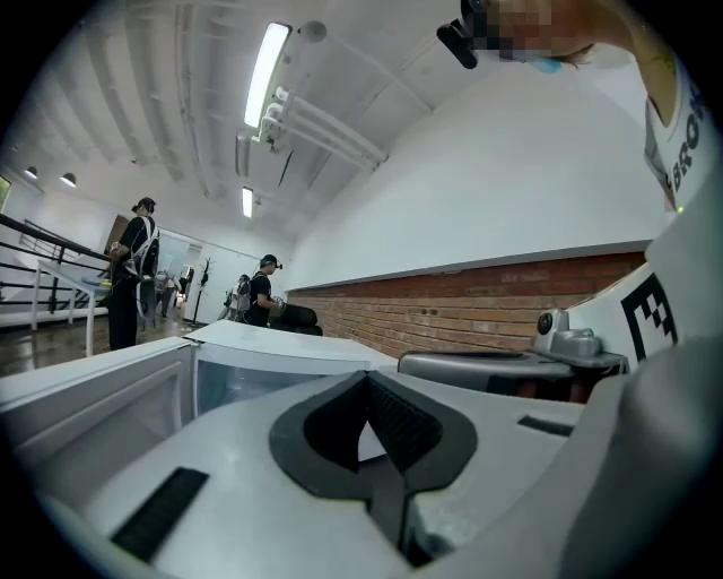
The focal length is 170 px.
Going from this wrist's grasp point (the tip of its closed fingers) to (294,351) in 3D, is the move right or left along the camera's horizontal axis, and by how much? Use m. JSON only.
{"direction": "left", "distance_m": 0.146}

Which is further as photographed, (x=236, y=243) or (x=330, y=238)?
(x=236, y=243)

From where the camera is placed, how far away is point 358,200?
191.8 centimetres

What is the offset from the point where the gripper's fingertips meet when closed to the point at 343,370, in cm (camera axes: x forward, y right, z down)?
(21.6, -4.7, 11.8)

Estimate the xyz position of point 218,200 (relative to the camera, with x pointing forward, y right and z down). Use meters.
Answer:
(3.765, -4.184, -2.480)

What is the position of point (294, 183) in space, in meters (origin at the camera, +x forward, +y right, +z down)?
(2.812, -1.295, -1.932)

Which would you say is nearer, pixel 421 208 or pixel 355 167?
pixel 421 208

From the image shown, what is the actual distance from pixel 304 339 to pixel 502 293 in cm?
84.7

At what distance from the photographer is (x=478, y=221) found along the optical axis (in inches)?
27.52

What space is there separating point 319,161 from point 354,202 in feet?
3.55

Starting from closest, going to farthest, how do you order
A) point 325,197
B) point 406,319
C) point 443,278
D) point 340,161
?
point 443,278
point 406,319
point 340,161
point 325,197

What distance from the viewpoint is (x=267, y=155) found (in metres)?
1.74

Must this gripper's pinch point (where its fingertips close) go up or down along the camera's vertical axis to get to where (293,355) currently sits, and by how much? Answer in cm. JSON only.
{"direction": "down", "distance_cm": 7.3}

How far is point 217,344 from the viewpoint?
22.1 cm

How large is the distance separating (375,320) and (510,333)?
3.037 feet

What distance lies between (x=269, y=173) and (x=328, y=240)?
1.37m

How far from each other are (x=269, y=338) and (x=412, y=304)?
0.90m

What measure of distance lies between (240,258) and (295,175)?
2.96 metres

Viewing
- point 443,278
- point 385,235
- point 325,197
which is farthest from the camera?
point 325,197

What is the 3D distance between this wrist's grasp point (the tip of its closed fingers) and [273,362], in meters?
0.24

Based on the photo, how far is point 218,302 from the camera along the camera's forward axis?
3.72 meters

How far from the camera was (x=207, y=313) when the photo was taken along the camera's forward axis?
11.551ft

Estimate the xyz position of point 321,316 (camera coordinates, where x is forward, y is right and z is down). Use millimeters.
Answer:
(2250, -563, 403)

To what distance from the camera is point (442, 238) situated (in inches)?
33.78

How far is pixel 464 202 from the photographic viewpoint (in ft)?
2.55

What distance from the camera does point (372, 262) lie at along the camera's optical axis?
4.425ft

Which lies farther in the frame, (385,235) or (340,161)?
(340,161)
